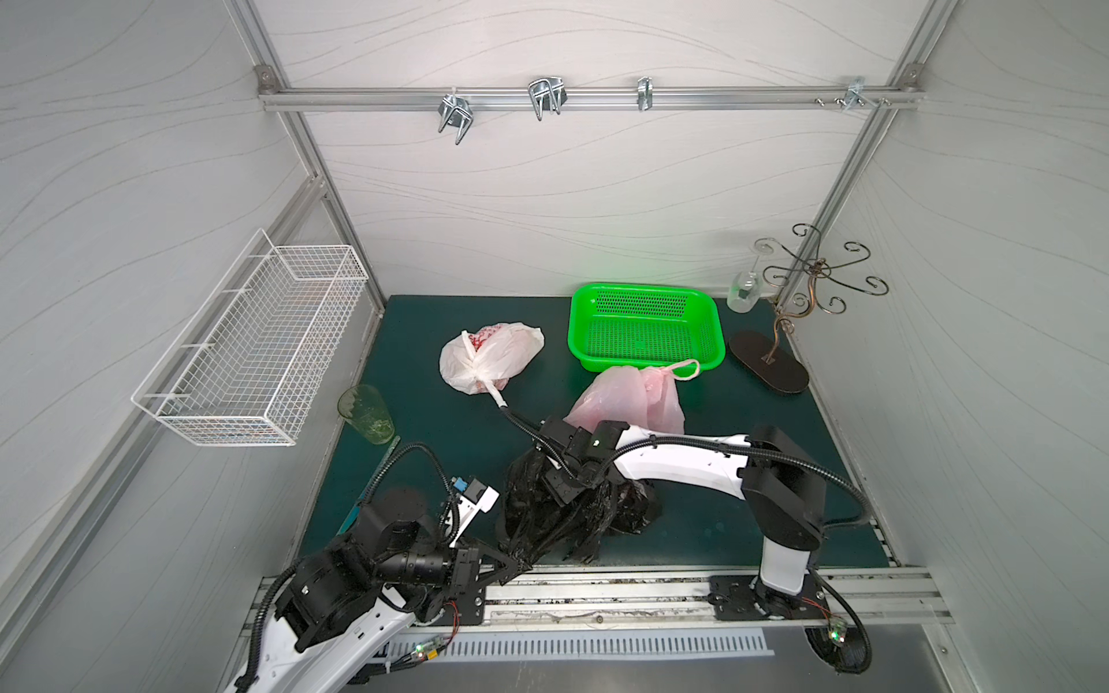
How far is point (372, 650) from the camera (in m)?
0.601
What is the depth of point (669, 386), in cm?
91.9
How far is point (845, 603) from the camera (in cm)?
72.2
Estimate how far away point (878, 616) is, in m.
0.746
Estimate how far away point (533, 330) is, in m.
1.081
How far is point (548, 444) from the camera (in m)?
0.658
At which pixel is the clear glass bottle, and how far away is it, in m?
(745, 291), 0.983 m
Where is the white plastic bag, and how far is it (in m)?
(481, 361), 0.951 m
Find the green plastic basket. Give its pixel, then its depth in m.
(611, 324), 1.181 m
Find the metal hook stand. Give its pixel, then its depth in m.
(750, 351), 1.097 m
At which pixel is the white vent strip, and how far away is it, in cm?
(427, 645), 69.4 cm
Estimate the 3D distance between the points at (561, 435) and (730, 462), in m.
0.261
